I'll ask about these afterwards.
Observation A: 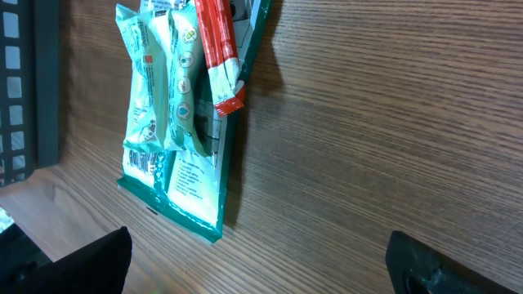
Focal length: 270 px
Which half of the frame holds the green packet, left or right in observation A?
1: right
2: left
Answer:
2: left
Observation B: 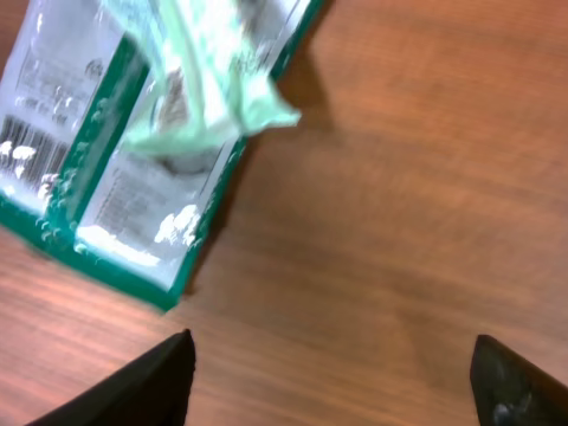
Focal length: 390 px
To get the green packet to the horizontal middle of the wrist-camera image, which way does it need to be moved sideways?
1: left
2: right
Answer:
2: right
